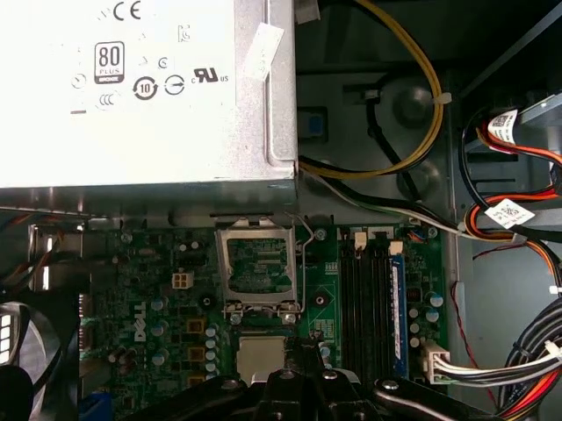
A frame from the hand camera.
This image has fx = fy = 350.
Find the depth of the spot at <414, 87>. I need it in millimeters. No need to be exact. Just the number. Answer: 243
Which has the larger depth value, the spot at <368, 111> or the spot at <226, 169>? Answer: spot at <368, 111>
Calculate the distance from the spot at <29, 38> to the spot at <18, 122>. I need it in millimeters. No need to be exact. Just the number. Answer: 24
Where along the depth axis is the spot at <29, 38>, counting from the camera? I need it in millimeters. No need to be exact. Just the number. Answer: 98
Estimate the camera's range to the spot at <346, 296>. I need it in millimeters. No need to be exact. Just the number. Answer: 223
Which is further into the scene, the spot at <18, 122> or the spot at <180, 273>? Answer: spot at <180, 273>
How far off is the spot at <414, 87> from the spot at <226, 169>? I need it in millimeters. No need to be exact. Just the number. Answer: 201
